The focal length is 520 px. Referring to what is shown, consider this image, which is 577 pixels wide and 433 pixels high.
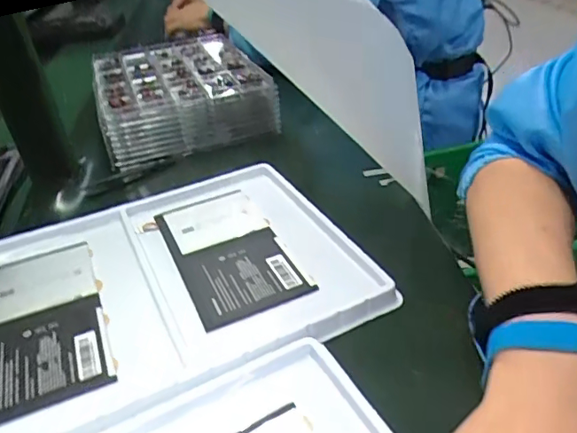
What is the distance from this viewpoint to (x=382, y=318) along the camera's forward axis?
1.242ft

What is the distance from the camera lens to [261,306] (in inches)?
15.26

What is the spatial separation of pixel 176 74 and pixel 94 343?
39.7 centimetres

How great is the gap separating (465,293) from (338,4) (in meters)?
0.341

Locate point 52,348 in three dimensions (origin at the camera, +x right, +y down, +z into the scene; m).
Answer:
(-0.166, 0.093, 0.365)

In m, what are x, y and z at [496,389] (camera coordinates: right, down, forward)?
(0.098, 0.081, 0.245)

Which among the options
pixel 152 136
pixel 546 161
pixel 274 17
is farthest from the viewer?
pixel 152 136

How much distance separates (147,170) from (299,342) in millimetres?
335

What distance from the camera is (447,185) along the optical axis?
0.870 meters

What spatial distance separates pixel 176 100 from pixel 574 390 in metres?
0.497

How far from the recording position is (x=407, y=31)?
796mm

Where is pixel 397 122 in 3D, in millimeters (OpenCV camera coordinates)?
(106, -91, 504)

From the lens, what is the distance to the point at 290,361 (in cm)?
33.4

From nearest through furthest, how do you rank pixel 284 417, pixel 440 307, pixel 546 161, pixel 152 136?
pixel 284 417 < pixel 546 161 < pixel 440 307 < pixel 152 136

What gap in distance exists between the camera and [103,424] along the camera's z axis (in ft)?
1.002

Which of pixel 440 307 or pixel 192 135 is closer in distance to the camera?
pixel 440 307

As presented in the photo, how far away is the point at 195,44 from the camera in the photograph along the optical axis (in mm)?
740

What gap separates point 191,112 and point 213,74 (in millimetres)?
69

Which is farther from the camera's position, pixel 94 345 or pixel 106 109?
pixel 106 109

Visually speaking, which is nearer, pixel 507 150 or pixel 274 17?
pixel 507 150

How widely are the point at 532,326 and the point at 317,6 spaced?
0.993ft

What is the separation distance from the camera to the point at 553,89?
1.132 ft

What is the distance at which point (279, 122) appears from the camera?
0.622 meters
